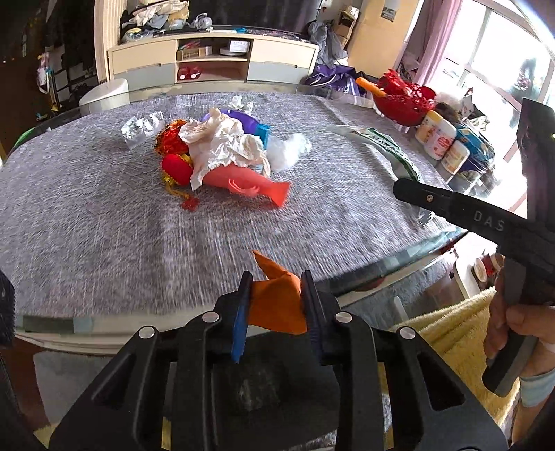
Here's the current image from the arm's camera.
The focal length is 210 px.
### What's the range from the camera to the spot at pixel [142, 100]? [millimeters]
319 millimeters

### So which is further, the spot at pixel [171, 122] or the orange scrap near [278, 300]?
the spot at pixel [171, 122]

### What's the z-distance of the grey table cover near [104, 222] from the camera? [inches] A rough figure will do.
6 inches

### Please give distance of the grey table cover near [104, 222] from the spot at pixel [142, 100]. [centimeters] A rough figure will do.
32 centimeters

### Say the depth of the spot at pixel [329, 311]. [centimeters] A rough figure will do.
8 centimeters

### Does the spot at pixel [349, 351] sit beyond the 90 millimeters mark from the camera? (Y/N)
N

